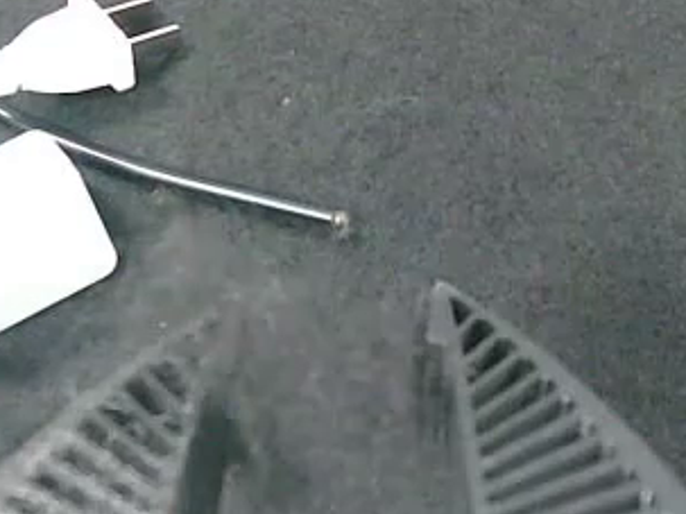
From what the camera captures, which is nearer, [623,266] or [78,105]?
[623,266]

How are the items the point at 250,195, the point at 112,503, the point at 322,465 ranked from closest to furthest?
the point at 112,503 → the point at 322,465 → the point at 250,195

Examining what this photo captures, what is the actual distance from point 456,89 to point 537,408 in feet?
0.41

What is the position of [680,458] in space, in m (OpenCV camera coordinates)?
(0.061, 0.036, 0.188)

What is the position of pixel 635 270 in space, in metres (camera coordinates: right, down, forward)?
(0.058, 0.003, 0.203)

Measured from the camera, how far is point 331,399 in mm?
200

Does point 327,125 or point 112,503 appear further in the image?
point 327,125

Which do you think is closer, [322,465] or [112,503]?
[112,503]

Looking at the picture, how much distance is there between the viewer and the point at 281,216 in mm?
217

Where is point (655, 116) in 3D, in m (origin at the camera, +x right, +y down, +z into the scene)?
(0.066, -0.030, 0.216)

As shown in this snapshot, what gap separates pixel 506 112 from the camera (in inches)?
8.70

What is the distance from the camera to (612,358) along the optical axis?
196mm

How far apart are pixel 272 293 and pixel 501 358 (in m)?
0.09

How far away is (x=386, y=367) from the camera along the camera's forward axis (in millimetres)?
201

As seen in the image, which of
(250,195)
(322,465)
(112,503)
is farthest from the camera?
(250,195)

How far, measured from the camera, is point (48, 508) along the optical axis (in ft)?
0.34

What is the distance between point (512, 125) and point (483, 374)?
0.11 meters

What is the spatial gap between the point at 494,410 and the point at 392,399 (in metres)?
0.09

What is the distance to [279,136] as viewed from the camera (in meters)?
0.23

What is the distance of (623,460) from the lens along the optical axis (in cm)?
10.1

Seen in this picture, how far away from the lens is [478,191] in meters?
0.21

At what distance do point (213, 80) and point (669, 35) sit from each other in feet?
0.34
